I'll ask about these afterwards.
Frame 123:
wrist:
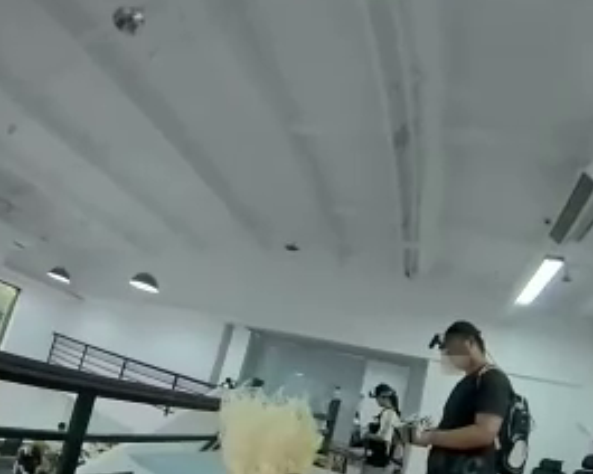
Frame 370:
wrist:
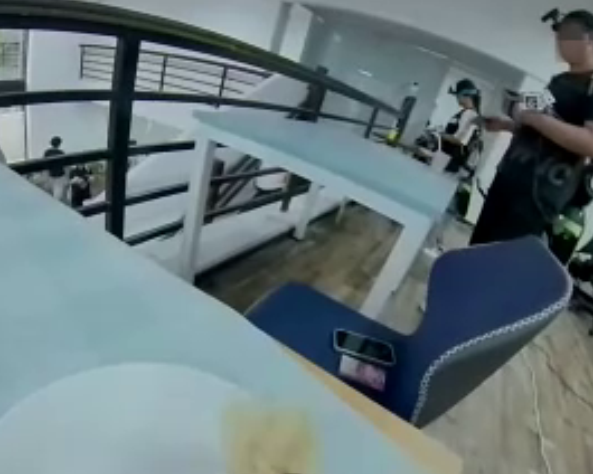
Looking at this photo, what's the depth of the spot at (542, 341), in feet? 7 feet.
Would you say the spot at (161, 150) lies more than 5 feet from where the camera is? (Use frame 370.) No.
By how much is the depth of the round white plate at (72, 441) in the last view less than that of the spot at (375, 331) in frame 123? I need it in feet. 16 feet.
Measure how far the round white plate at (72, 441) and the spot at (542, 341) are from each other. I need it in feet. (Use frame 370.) 10 feet.
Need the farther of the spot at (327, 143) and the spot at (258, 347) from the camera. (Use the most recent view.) The spot at (327, 143).
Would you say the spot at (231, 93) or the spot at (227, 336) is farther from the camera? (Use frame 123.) The spot at (227, 336).
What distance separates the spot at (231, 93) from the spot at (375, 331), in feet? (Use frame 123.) 13 feet.
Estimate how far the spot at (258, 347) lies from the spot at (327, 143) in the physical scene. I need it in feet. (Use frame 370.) 4 feet.
